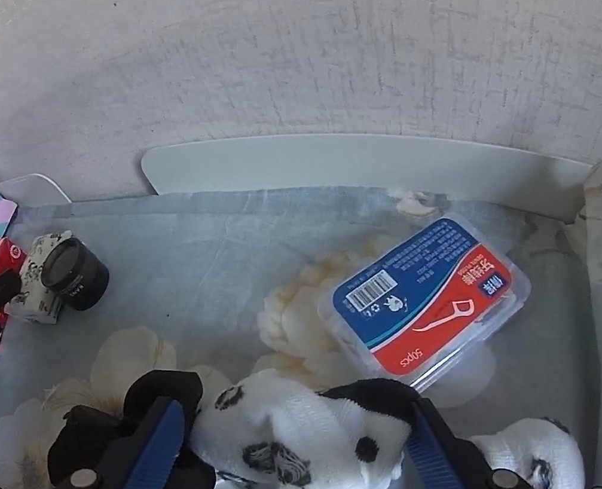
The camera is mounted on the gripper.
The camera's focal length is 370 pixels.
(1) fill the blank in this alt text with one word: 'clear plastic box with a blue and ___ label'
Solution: Red
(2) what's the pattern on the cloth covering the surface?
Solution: It has big pale flowers on it.
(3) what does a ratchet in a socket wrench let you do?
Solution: It lets you keep turning a fastener one way without lifting the wrench off between strokes.
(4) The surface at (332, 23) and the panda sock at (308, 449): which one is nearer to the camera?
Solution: the panda sock at (308, 449)
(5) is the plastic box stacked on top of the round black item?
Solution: No, they're sitting apart, with the round black item off to the left.
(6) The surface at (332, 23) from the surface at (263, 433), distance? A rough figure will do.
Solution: approximately 15 cm
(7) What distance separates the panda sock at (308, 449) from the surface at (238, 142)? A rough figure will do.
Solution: approximately 16 cm
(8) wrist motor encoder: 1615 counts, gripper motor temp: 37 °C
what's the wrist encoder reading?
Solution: The wrist encoder reads 1615 counts.
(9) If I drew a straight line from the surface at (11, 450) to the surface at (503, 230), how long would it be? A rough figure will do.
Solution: approximately 30 cm
